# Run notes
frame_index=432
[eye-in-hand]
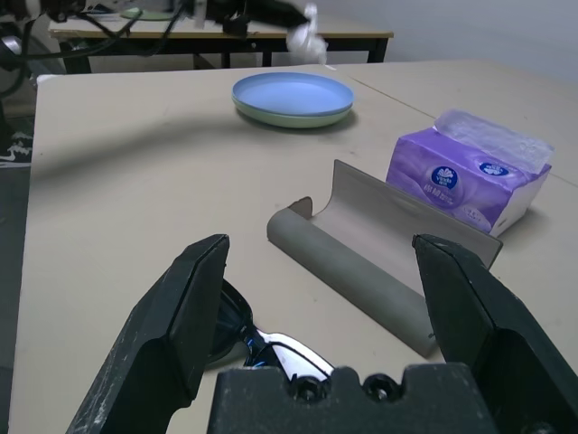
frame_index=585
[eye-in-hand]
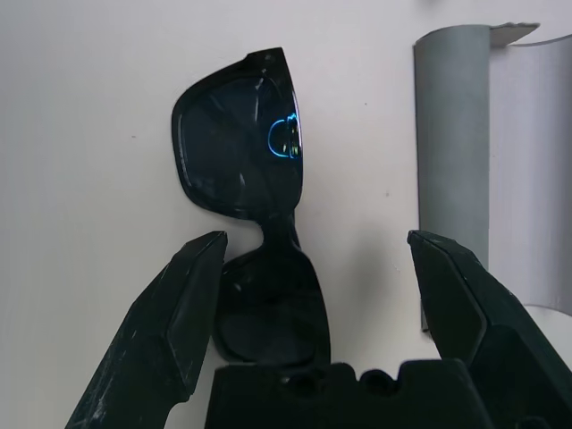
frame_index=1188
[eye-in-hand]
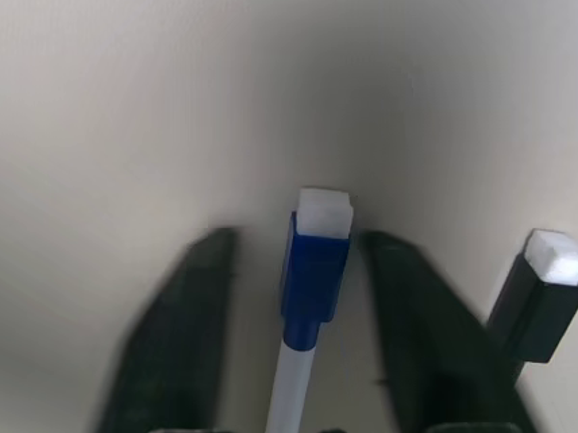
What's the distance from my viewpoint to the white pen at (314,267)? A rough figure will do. About 0.12 m.
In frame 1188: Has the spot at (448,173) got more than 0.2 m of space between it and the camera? No.
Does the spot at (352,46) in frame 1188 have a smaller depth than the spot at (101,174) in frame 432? Yes.
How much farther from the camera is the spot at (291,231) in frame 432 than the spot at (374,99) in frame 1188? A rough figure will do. 0.17 m.
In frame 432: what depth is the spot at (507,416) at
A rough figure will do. About 0.08 m.
